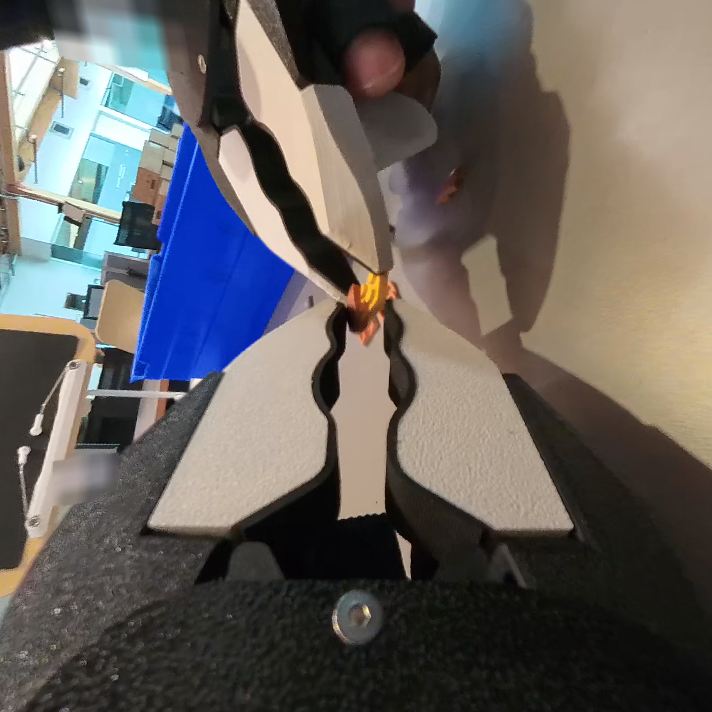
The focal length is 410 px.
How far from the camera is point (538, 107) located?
0.156 metres

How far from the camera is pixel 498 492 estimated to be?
6.8 cm

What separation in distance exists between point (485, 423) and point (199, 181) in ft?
0.888

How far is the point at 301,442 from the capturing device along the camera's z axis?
0.255 ft

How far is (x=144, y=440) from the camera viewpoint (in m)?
0.079

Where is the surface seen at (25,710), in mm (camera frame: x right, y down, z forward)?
(-34, 36, 45)

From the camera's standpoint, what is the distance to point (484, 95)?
184mm

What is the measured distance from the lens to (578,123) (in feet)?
0.456

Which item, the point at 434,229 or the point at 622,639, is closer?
the point at 622,639

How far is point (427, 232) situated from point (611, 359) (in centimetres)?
11.4

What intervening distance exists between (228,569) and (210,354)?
14.38 inches

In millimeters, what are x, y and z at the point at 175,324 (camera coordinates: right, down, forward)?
(-159, -30, 363)

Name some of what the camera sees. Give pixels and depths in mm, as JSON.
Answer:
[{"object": "yellow plate", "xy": [376, 288], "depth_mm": 129}]

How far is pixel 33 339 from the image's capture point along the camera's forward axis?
56.3 centimetres

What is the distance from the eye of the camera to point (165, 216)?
496 millimetres

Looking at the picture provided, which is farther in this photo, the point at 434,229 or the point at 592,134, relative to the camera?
the point at 434,229

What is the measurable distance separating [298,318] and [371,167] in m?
0.051

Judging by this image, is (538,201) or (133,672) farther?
(538,201)
